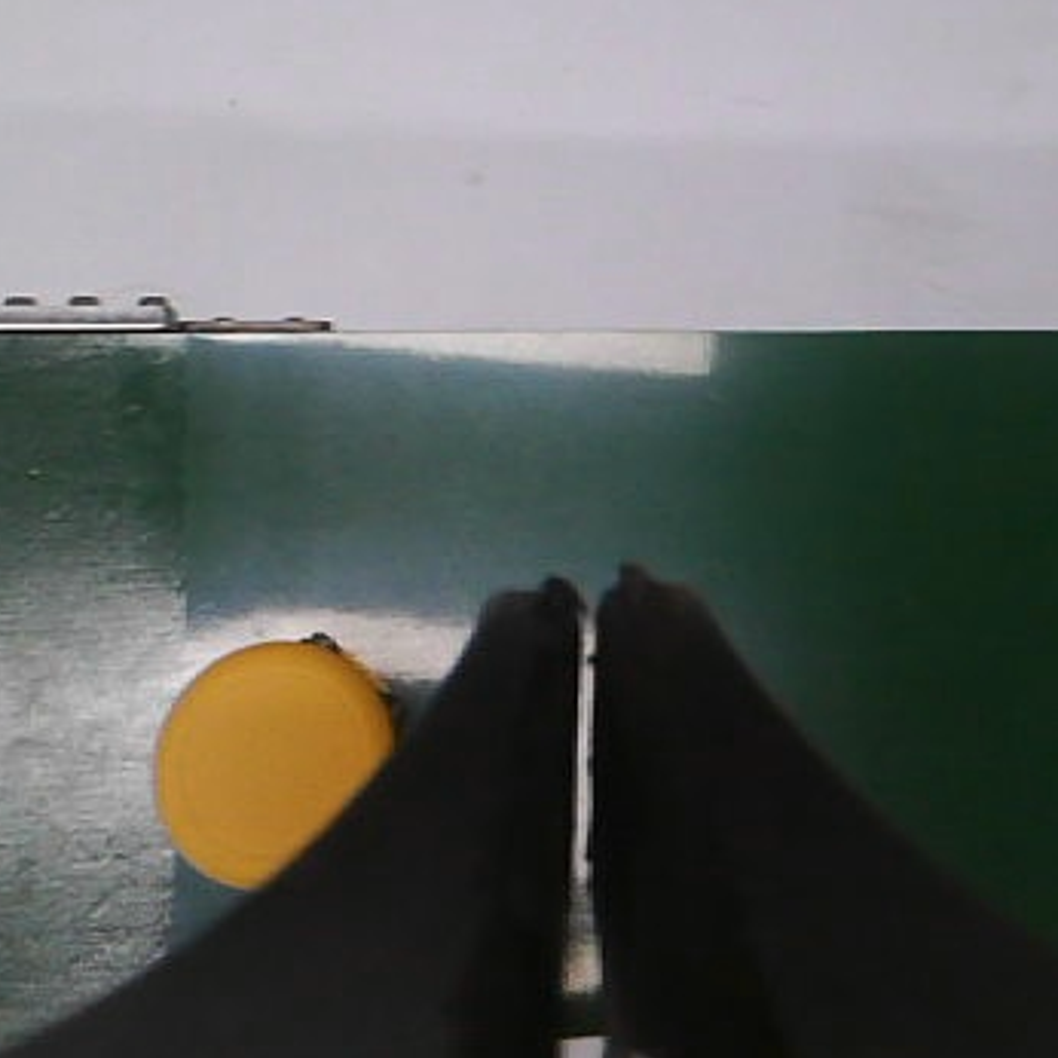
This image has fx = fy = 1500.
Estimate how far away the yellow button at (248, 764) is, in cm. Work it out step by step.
Actual size ≈ 4.0 cm
Endpoints: (176, 837), (351, 662)
Apparent size = √((351 - 176)² + (837 - 662)²) = 247 px
Depth = focal length × actual size / apparent size = 1500 × 4.0 / 247 = 24.3 cm
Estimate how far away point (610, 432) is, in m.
0.33
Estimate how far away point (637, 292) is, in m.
0.41
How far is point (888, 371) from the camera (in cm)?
34.2
